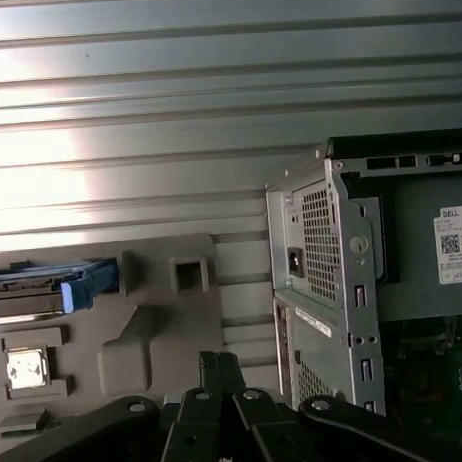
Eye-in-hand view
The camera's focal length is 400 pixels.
> Would the square silver processor chip at (x=26, y=364) make it through a 4.9 cm-wide passage? Answer in JSON.
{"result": true}
> How far into the scene is the square silver processor chip at (x=26, y=364), counting from the camera in cm? Round it. Answer in JSON.
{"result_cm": 35}
